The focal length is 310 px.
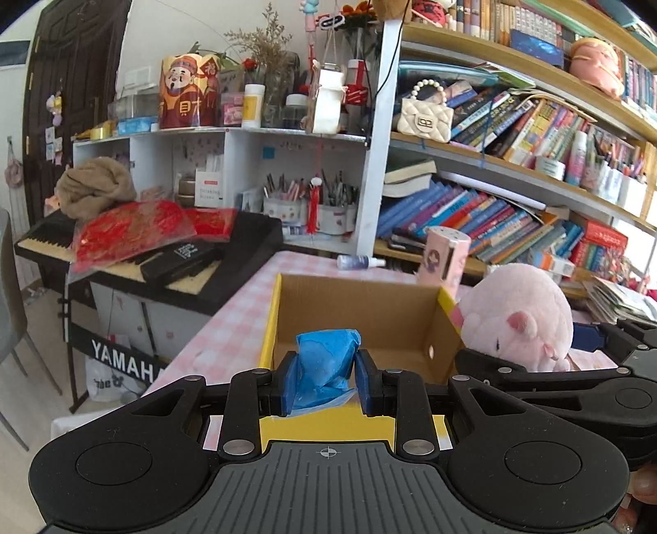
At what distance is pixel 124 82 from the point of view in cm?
89.9

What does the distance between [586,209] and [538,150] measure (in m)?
0.368

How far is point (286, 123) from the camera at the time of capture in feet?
2.472

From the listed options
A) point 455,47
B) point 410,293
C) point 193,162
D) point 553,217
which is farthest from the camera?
point 193,162

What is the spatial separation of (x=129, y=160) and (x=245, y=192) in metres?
0.434

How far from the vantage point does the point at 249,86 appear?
66.7 cm

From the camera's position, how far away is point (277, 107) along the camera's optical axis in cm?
74.1

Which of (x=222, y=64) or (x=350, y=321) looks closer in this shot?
(x=350, y=321)

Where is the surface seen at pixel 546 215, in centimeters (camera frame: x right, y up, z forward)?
(61.9, 19.4, 70.3)

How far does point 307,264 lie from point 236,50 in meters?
0.804

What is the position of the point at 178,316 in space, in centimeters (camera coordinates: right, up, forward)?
(-57.2, -12.4, 104.8)

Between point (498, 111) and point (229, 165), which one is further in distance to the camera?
point (229, 165)

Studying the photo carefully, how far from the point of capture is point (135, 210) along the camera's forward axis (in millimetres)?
736

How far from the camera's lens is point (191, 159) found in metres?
1.014

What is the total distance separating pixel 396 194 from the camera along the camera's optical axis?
71.1 cm

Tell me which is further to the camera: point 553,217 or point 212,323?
point 553,217

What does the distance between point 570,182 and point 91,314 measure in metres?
2.262

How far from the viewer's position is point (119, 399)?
38.75 inches

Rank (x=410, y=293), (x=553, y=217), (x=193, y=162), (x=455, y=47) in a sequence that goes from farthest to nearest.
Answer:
1. (x=193, y=162)
2. (x=553, y=217)
3. (x=455, y=47)
4. (x=410, y=293)

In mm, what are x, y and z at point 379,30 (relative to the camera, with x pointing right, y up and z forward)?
(114, 590, 528)

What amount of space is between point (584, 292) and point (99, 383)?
5.929 feet

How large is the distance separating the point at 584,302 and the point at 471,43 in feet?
2.517

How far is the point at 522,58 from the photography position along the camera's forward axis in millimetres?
466
